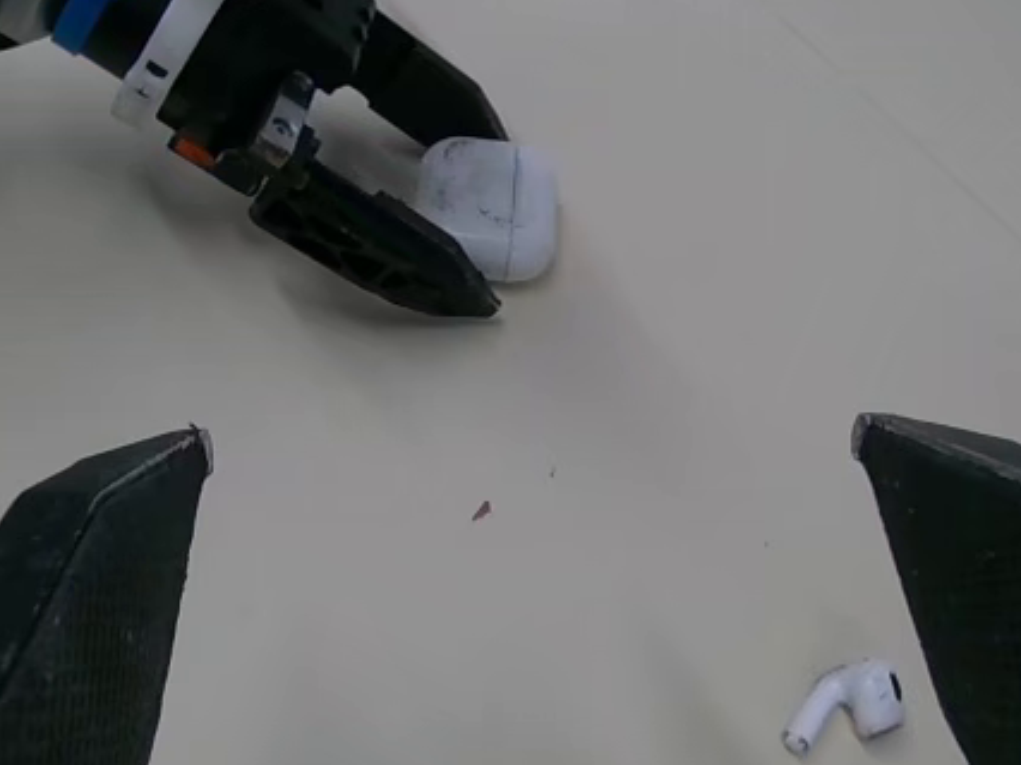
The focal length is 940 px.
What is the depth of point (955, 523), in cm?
8.4
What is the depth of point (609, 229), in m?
0.32
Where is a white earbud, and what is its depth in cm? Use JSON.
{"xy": [866, 687], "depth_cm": 22.9}
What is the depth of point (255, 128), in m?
0.25
